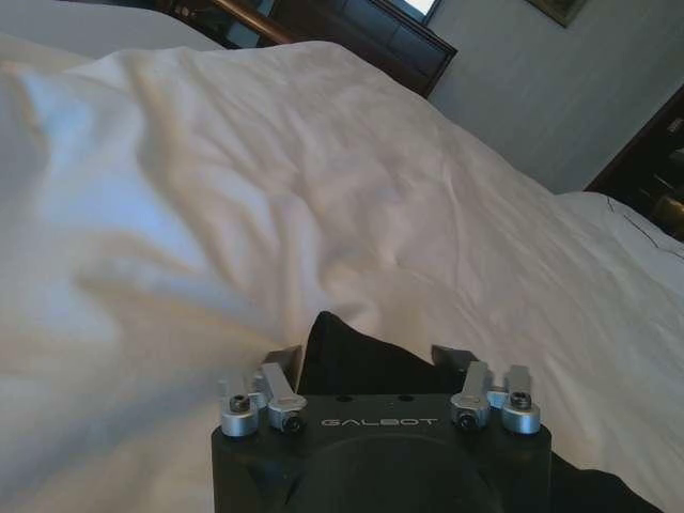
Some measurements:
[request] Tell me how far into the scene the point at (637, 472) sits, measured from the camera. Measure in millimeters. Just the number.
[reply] 286
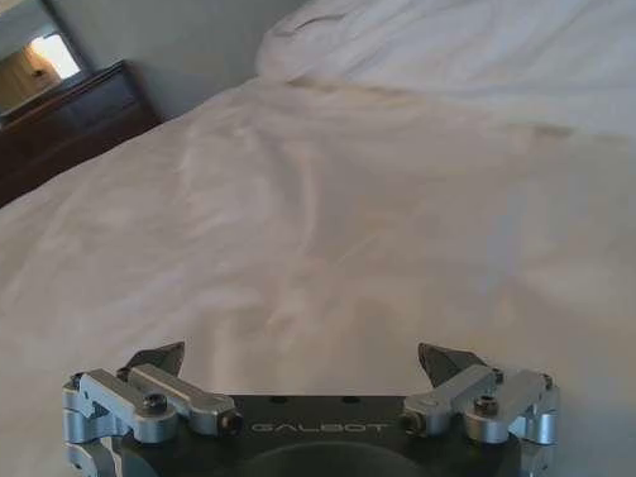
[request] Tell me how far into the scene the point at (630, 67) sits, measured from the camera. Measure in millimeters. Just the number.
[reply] 275
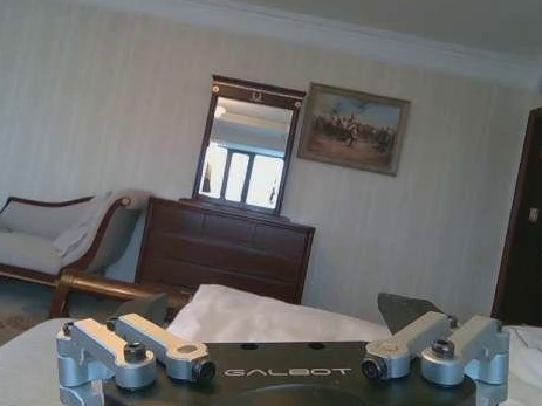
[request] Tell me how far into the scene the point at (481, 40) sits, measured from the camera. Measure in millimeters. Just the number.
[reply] 3498
